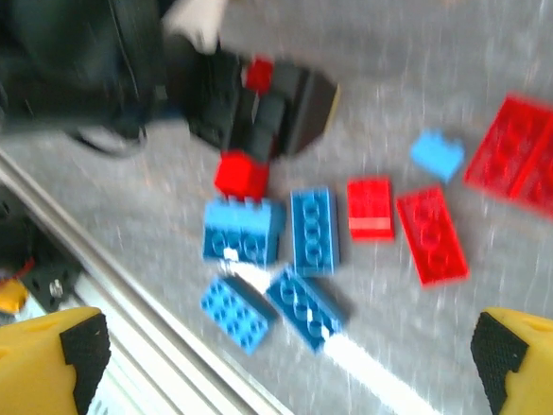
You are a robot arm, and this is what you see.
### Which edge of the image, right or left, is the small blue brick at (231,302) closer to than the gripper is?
Left

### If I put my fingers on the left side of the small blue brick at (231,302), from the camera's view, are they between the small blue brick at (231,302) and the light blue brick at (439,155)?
No

